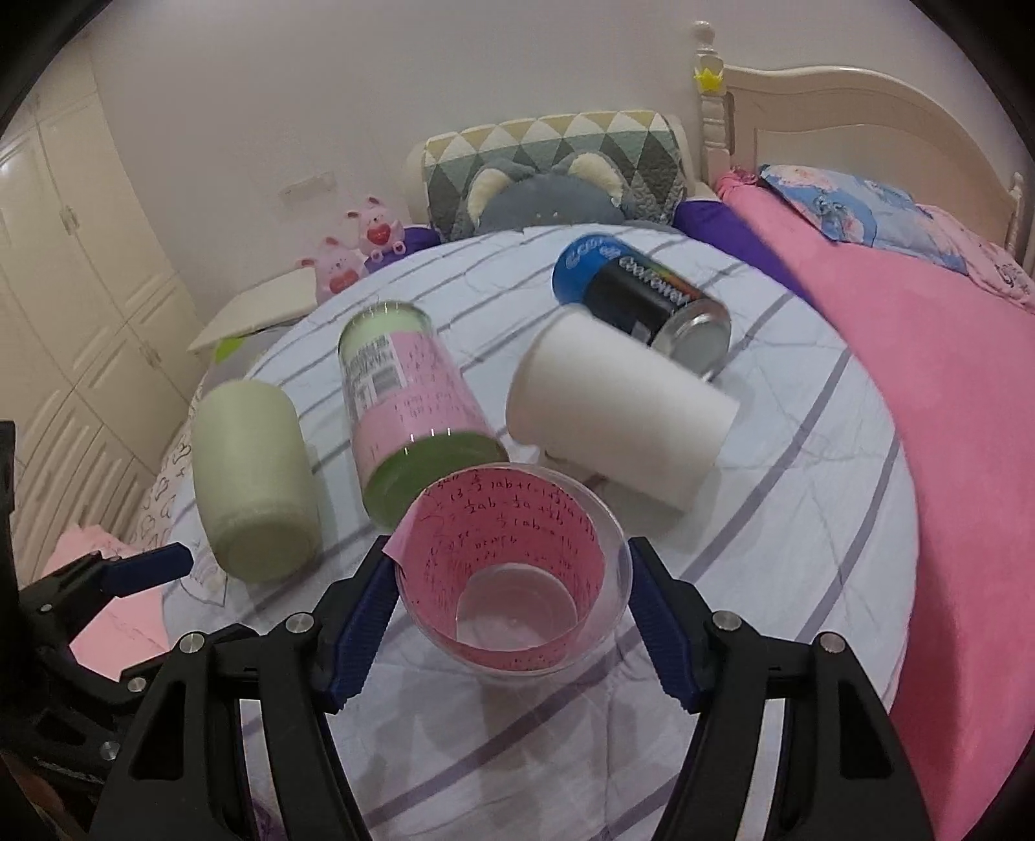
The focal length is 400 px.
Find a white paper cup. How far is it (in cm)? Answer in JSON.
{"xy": [601, 401], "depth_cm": 15.1}
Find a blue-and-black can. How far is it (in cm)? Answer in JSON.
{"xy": [634, 293], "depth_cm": 19.3}
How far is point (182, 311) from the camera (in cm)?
136.5
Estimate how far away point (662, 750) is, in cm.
10.7
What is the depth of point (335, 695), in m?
0.06
